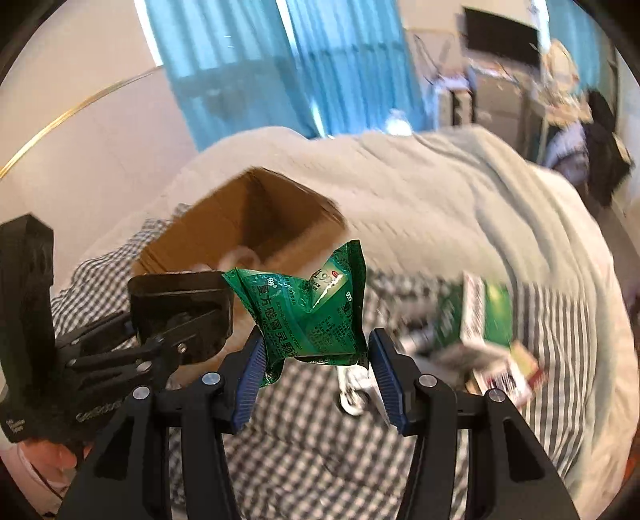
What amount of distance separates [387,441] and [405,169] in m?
0.571

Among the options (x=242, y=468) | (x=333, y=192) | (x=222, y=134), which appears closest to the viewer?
(x=242, y=468)

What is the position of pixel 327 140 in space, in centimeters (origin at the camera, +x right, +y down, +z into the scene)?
(3.1, -42.7, 74.0)

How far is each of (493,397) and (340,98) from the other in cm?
249.7

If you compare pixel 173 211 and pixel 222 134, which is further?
pixel 222 134

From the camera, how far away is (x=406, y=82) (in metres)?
1.593

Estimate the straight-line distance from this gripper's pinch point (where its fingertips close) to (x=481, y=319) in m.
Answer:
0.202

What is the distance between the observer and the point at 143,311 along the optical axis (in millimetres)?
124

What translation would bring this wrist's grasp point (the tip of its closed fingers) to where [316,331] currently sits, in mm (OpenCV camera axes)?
(-2, -7, -13)

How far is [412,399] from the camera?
6.8 cm

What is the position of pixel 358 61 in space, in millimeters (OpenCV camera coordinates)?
(348, -1824, 1569)

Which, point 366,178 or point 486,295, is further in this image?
point 366,178

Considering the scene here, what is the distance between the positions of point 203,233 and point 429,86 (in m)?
2.213

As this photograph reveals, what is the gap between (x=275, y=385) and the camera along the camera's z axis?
11.33 inches

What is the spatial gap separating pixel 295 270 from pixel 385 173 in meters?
0.435

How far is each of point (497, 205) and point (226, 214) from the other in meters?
0.527

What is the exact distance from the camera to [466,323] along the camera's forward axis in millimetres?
222

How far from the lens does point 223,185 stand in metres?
0.377

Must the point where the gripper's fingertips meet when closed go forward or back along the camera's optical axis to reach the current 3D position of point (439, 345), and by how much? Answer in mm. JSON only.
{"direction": "forward", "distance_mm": 131}

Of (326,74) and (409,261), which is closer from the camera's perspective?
(409,261)

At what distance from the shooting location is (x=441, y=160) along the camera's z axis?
54.4cm

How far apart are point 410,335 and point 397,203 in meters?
0.285

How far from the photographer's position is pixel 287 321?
115mm

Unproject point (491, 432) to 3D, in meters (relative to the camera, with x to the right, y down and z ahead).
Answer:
(0.050, 0.047, 0.046)

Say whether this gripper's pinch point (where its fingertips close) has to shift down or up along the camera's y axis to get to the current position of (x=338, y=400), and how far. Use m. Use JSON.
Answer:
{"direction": "down", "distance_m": 0.122}

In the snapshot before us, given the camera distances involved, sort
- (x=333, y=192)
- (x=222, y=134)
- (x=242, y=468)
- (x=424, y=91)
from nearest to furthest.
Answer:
(x=242, y=468)
(x=333, y=192)
(x=222, y=134)
(x=424, y=91)

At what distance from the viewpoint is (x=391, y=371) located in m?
0.082
